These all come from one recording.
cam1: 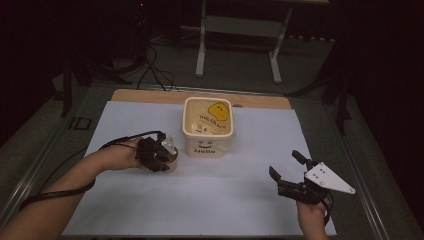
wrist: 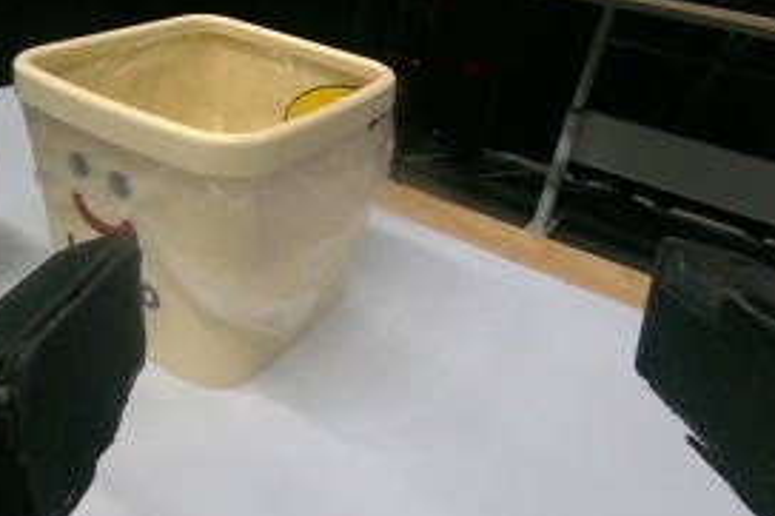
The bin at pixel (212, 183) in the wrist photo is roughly 7.4 in across.
